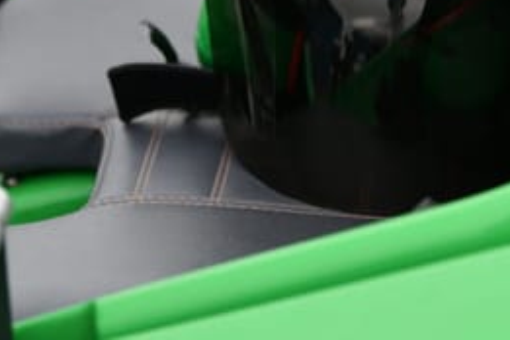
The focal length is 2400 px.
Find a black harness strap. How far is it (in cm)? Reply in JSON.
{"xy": [163, 88], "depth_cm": 176.3}
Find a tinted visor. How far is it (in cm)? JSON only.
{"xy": [397, 81], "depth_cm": 158.0}
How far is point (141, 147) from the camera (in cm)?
173.8
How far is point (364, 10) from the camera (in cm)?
155.4
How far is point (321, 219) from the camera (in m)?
1.616
